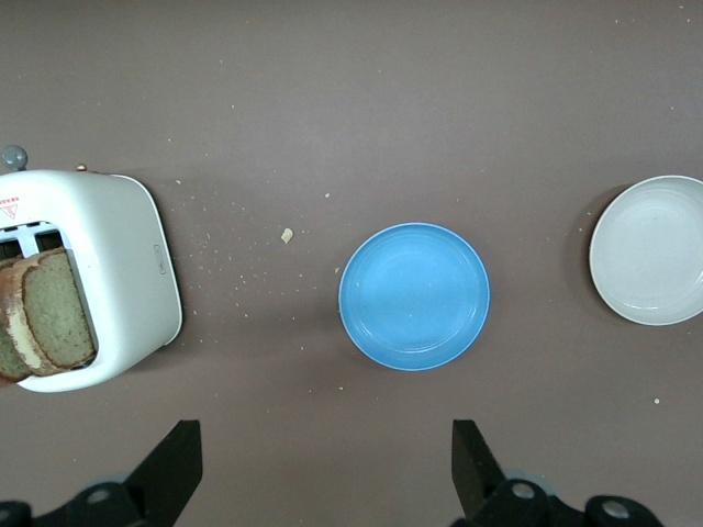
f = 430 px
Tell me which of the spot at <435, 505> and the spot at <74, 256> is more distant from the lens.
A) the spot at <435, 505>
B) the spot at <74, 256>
A)

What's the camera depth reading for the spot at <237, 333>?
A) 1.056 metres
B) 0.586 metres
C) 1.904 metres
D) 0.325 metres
B)

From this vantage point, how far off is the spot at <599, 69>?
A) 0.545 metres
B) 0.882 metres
A)

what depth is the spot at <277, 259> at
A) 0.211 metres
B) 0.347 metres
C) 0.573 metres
C)

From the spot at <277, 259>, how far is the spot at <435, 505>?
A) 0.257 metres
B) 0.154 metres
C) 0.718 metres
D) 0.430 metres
D)

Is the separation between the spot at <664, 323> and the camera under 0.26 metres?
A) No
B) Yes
A)

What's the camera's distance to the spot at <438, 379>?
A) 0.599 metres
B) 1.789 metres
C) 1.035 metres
A)

